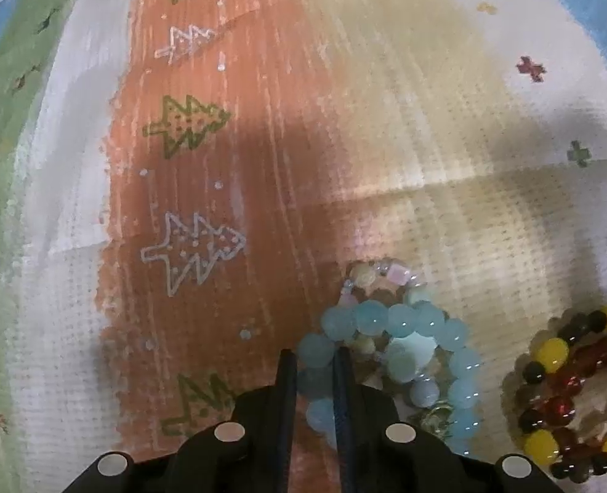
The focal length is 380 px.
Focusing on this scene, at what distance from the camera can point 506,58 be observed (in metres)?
0.175

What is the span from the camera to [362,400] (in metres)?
0.089

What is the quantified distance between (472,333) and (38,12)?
435 millimetres

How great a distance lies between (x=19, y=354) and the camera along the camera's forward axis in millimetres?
136

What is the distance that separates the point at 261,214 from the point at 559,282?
0.422ft

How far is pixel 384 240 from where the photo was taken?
0.476 ft

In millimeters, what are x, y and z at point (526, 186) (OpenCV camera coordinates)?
(100, -28, 149)

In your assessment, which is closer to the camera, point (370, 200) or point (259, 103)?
point (370, 200)

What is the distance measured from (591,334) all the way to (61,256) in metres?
0.238

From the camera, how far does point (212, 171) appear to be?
0.161 m

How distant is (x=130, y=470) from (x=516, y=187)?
17.3 cm

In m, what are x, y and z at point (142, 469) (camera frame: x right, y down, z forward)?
(-0.035, 0.046, 0.065)

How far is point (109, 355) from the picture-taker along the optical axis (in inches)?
5.22

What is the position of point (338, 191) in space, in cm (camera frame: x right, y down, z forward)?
(1.4, -2.3, 15.4)

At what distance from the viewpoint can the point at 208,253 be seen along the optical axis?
147 mm

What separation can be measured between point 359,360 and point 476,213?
0.257ft

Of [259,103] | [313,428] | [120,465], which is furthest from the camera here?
[259,103]

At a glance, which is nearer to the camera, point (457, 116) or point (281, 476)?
point (281, 476)

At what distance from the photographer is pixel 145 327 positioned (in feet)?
0.446

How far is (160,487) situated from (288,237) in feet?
0.340

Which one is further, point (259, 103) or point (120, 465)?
point (259, 103)

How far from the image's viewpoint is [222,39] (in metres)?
0.193

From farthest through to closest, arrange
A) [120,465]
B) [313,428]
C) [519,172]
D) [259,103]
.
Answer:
[259,103] > [519,172] > [313,428] > [120,465]
